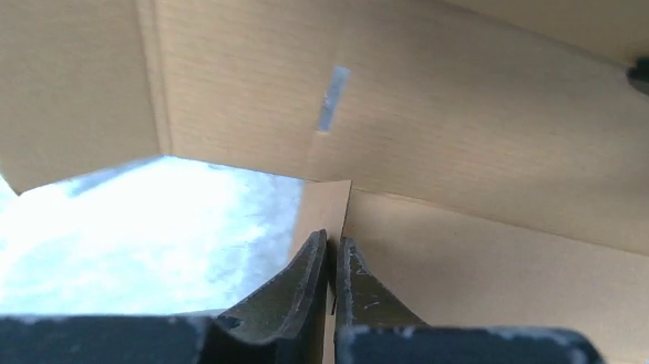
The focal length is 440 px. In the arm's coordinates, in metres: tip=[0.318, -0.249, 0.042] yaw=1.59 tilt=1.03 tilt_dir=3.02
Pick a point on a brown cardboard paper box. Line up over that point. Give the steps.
Brown cardboard paper box: at (527, 191)
Where the gripper would land: (321, 246)
Error right in the image ≈ 0.078 m
Error up in the image ≈ 0.023 m
Image right, in the arm's axes = (cos(yaw), sin(yaw)) = (cos(1.59), sin(1.59)) = (-0.019, 1.000)
Image up, in the arm's axes = (-sin(yaw), cos(yaw)) = (-1.000, -0.019)
Move = error right × image right + error up × image up = 0.078 × (-0.019, 1.000) + 0.023 × (-1.000, -0.019) = (-0.024, 0.078) m
Goal = tip + move = (0.318, -0.249) + (-0.024, 0.078) = (0.294, -0.171) m
Distance to move = √((-0.024)² + 0.078²) = 0.082 m
Lined up before moving (within 0.02 m)? 0.082 ≥ 0.02, so no
